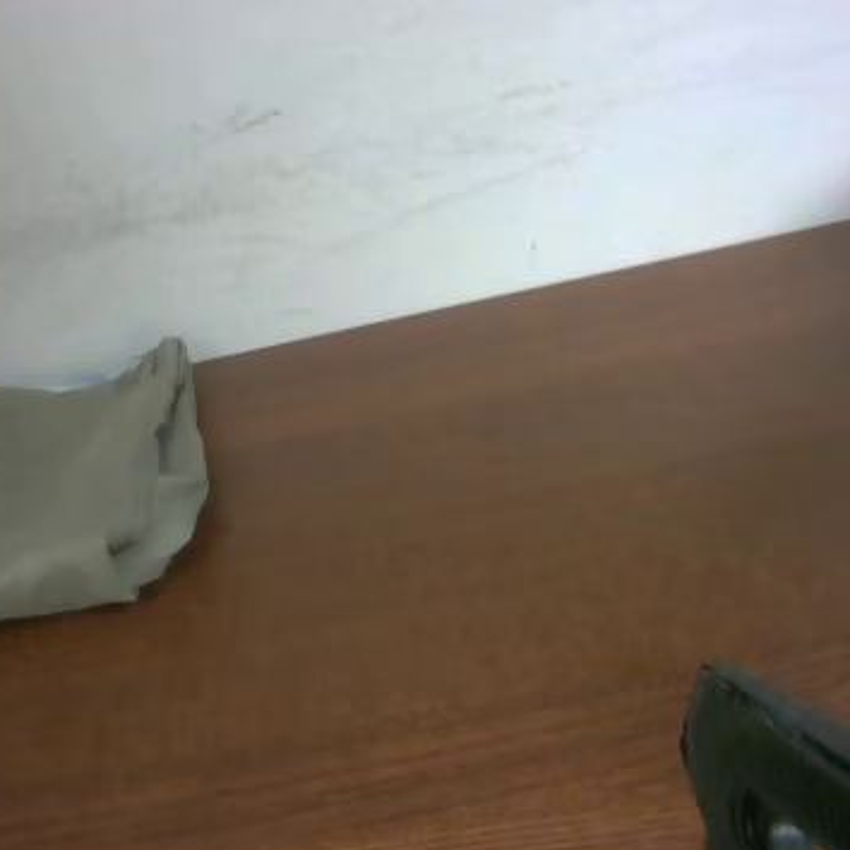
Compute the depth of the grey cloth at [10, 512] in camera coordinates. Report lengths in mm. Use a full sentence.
Relative to the camera, the grey cloth at [10, 512] sits at a depth of 460 millimeters.

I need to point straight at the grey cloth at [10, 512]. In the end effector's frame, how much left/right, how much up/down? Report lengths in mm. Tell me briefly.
Go 180 millimeters to the left and 172 millimeters down.

